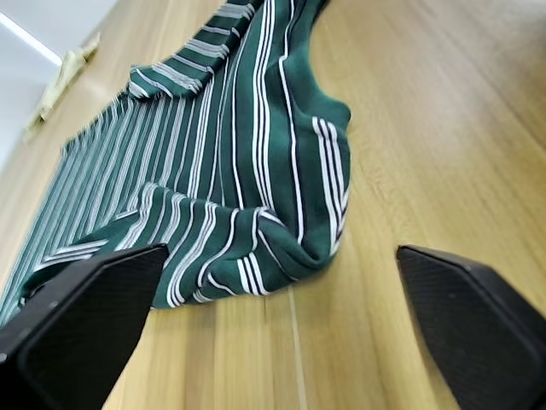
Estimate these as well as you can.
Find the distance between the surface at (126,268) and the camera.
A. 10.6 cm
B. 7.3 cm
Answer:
B
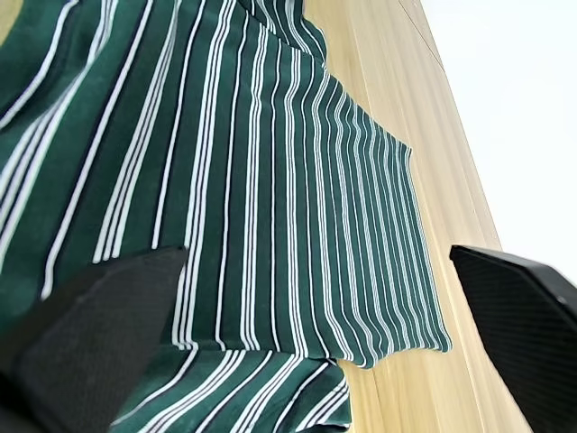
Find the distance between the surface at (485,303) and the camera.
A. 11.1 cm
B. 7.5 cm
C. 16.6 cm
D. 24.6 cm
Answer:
B
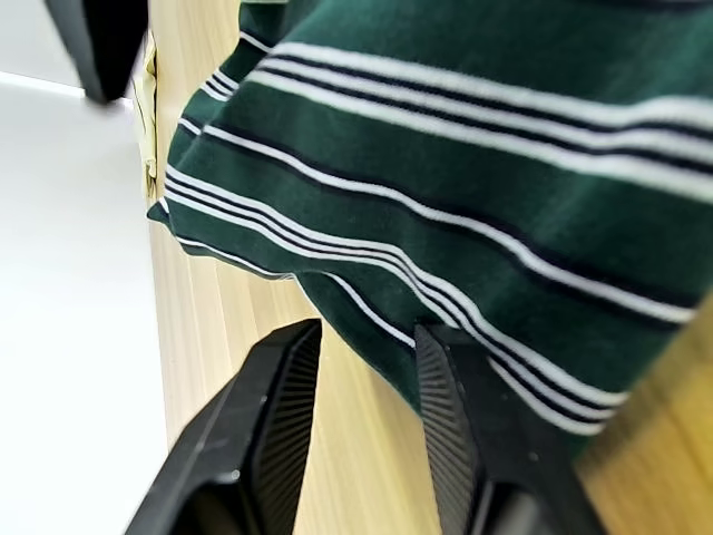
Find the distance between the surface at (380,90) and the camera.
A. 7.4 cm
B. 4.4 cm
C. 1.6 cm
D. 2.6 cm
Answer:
A
